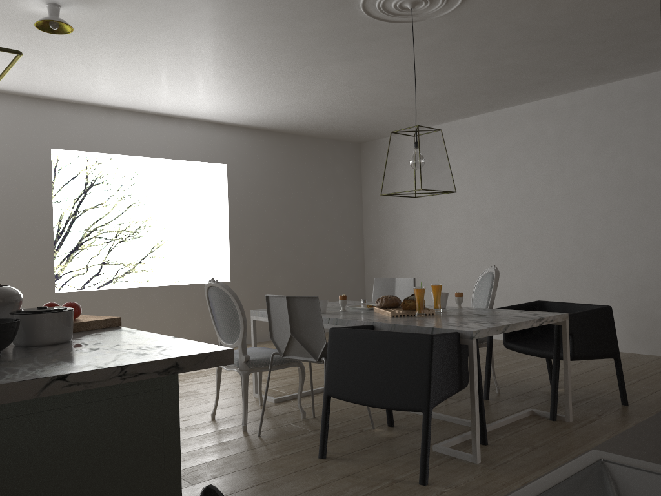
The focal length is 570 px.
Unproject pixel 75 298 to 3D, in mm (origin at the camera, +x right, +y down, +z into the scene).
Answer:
(-2265, 445, 5091)

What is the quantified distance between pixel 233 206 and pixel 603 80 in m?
3.77

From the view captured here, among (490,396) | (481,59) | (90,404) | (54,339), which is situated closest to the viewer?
(90,404)

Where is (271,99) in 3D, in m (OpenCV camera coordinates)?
(-0.54, -1.36, 5.24)

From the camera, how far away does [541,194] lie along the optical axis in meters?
5.57

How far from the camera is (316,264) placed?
22.7ft

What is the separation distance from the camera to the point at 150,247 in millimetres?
5985

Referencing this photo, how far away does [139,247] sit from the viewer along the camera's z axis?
19.4ft

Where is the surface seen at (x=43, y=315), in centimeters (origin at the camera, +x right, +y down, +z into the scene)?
(-75, 18, 150)

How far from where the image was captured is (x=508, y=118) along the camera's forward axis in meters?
5.82

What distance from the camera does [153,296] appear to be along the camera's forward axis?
557cm

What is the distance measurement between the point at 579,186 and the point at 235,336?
12.1ft

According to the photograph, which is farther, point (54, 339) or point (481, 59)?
point (481, 59)

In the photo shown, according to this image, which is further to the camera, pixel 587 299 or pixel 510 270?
pixel 510 270

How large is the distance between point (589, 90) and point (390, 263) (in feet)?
9.74

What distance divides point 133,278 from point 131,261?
17 cm

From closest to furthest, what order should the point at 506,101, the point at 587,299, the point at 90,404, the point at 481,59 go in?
1. the point at 90,404
2. the point at 481,59
3. the point at 587,299
4. the point at 506,101

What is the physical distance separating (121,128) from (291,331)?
3452mm

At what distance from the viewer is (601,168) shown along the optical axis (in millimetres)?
5130

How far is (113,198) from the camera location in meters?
5.75

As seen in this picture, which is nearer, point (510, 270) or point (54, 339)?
point (54, 339)

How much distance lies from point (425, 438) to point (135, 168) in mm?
4594

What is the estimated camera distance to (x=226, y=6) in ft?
10.7
